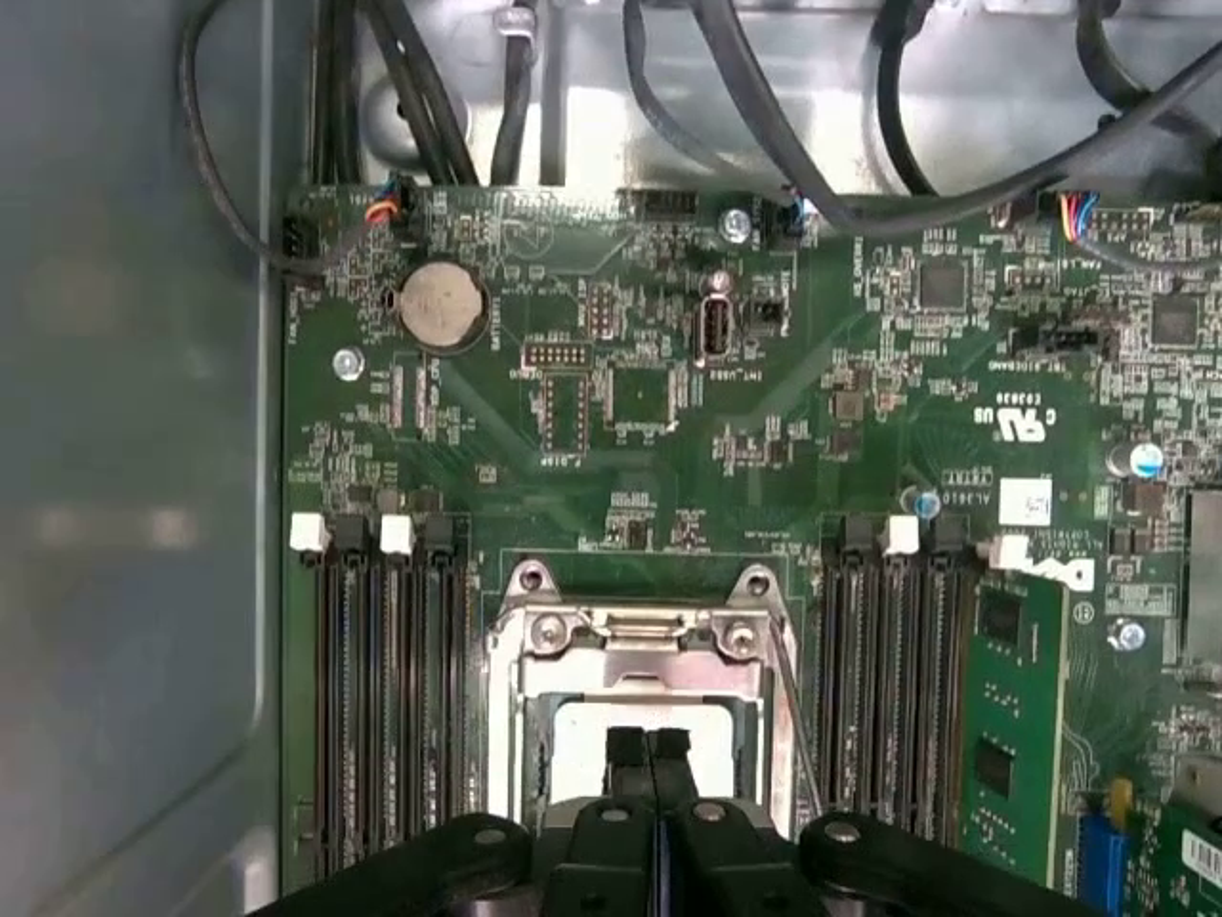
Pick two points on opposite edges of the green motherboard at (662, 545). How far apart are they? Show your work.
Real span ≈ 21.7 cm
Edge pixels: (292, 535), (1189, 561)
Span in the image = sqrt((1189 - 292)^2 + (561 - 535)^2) = 897 px
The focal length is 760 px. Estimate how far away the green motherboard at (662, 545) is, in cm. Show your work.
Distance from the camera = focal length * real span / span in the image = 760 * 21.7 / 897 = 18.4 cm
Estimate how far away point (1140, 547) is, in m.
0.185
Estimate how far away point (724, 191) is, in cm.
18.6
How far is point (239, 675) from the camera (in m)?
0.173
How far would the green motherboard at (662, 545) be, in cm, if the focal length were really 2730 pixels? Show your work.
Distance from the camera = focal length * real span / span in the image = 2730 * 21.7 / 897 = 66.0 cm
